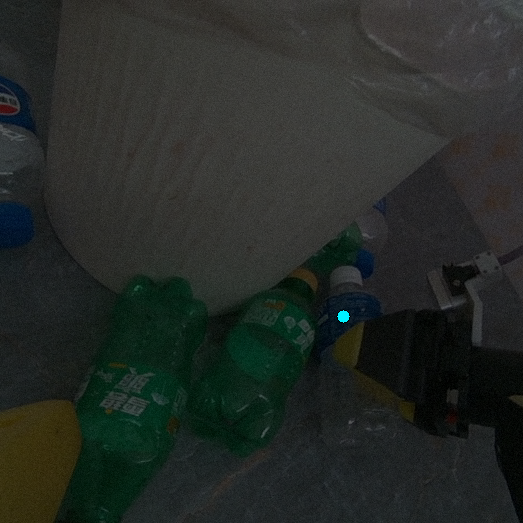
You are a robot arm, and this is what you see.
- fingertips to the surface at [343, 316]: 26.1 cm
